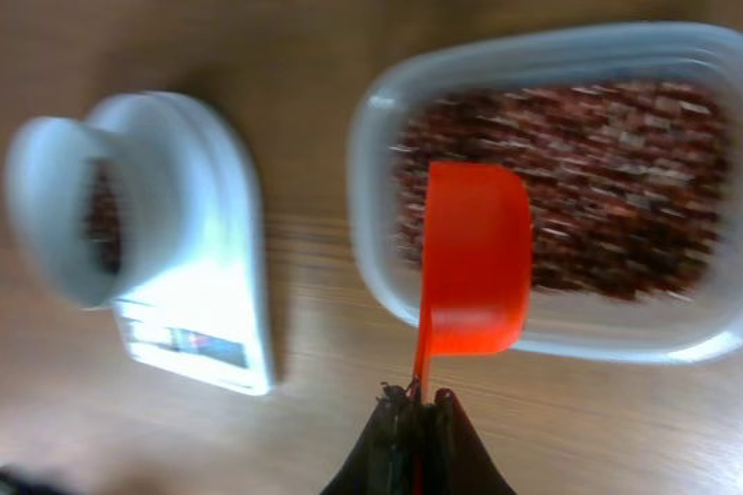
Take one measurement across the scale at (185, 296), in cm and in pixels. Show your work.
Physical span ≈ 15.4 cm
Edges: (32, 256), (261, 238)
Apparent span = √((261 - 32)² + (256 - 238)²) = 230 px
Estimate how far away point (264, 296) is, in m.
0.331
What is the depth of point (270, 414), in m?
0.359
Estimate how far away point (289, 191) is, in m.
0.309
